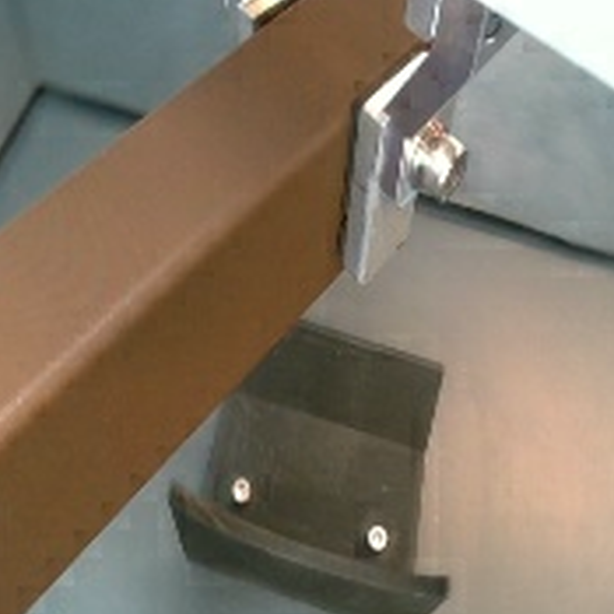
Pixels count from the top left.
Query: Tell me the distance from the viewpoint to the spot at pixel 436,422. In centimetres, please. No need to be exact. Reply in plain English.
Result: Relative to the camera, the spot at pixel 436,422 sits at a depth of 34 cm.
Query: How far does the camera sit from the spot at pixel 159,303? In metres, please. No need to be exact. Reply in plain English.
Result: The spot at pixel 159,303 lies at roughly 0.10 m from the camera.
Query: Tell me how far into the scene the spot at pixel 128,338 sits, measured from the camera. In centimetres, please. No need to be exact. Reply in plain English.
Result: Along the camera's viewing axis, the spot at pixel 128,338 is 10 cm out.
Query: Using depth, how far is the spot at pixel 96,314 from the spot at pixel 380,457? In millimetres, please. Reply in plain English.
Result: The estimated distance from the spot at pixel 380,457 to the spot at pixel 96,314 is 241 mm.
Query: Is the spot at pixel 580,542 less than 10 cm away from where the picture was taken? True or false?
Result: false
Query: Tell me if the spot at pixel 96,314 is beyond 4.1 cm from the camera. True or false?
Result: true
